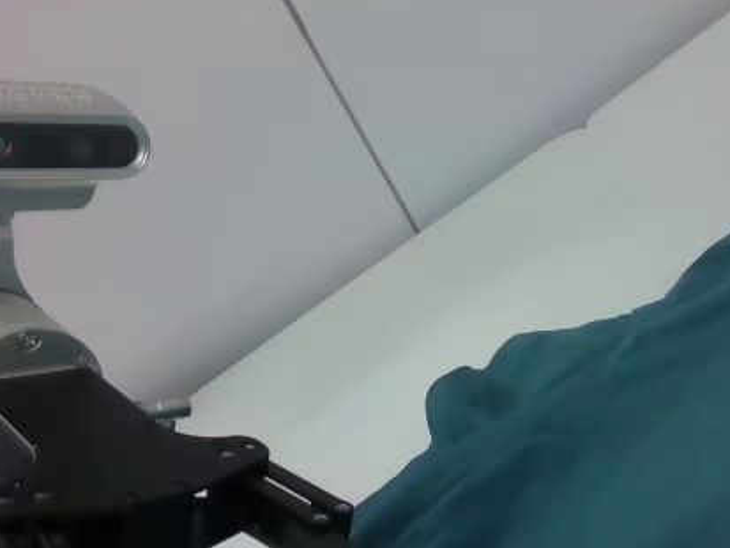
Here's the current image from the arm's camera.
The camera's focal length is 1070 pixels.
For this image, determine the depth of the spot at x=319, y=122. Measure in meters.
About 0.858 m
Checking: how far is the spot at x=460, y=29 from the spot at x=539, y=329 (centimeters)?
About 34.0 cm
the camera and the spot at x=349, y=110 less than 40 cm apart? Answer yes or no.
No
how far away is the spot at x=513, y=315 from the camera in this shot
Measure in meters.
About 0.661 m
